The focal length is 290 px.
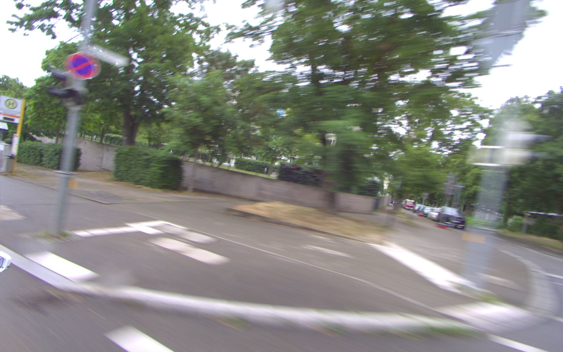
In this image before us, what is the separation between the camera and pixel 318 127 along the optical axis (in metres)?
11.3

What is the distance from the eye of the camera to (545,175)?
22.7m

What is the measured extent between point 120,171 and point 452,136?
24237 mm

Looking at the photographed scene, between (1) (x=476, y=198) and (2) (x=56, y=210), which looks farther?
(1) (x=476, y=198)

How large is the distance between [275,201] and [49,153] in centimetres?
1787

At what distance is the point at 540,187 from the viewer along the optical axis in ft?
75.9

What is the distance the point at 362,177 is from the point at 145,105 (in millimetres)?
13121

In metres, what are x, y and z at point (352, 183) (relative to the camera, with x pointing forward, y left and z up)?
(9.55, -2.28, 0.00)

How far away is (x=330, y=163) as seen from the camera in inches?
386

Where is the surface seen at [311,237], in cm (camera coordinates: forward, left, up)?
(772, -77, -136)

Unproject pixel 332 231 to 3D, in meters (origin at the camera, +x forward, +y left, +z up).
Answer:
(8.48, -1.45, -1.35)

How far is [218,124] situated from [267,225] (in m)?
7.51

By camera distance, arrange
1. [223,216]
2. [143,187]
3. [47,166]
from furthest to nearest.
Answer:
1. [47,166]
2. [143,187]
3. [223,216]

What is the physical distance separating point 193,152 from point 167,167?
1.82 m

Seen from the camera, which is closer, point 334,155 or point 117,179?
point 334,155

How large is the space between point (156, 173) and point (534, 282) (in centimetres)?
1418

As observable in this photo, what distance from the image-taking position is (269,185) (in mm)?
14710

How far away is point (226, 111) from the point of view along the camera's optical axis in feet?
44.6

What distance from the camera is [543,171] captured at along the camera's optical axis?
75.2ft

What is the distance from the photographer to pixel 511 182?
2899 centimetres

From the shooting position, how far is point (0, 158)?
44.9ft

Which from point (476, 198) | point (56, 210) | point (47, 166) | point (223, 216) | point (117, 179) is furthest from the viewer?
point (476, 198)

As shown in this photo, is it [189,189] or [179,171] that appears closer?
[179,171]
